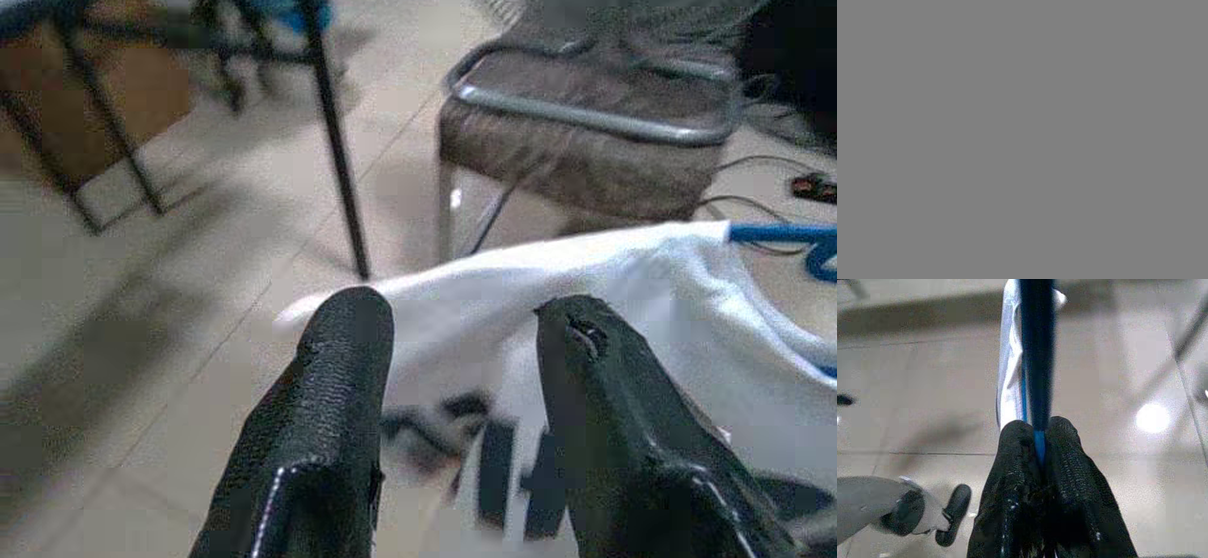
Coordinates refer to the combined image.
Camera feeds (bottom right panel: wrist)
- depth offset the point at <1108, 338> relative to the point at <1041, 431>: 35 inches
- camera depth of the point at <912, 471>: 34 inches
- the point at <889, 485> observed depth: 17 inches
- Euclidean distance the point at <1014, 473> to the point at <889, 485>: 18 inches
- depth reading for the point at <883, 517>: 17 inches
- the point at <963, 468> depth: 33 inches
